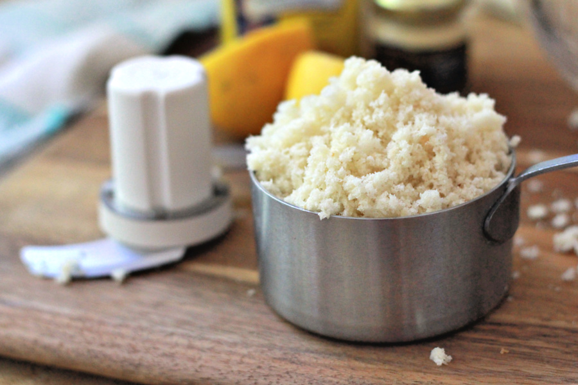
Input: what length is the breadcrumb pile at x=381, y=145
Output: roughly 0.081 meters
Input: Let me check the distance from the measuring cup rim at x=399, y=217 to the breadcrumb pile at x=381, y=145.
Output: roughly 0.026 meters
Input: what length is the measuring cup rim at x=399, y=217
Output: roughly 0.078 meters
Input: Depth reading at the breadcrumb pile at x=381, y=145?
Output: roughly 0.308 meters
